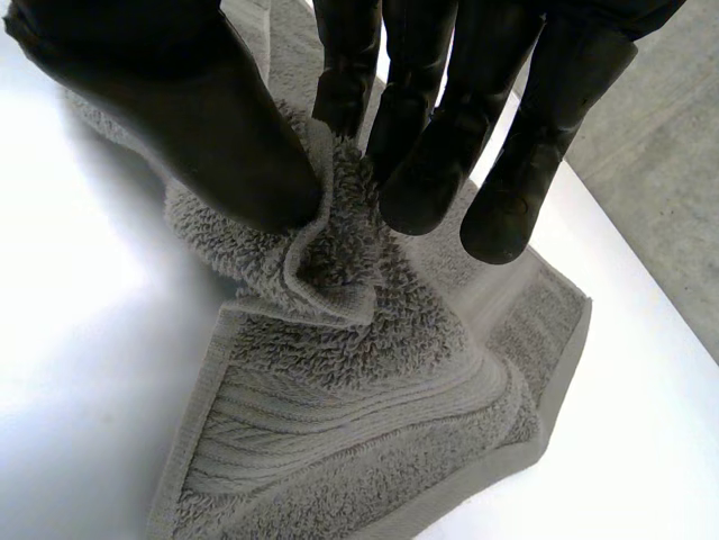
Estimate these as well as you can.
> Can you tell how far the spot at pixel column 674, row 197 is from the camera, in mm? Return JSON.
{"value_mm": 583}
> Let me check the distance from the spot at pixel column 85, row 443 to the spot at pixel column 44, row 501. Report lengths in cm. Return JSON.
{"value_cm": 1.9}
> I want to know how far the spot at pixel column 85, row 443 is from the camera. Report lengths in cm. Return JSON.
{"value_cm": 14.9}
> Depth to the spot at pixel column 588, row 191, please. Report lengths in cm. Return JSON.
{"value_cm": 65.9}
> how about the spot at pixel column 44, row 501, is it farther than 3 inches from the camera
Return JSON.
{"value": true}
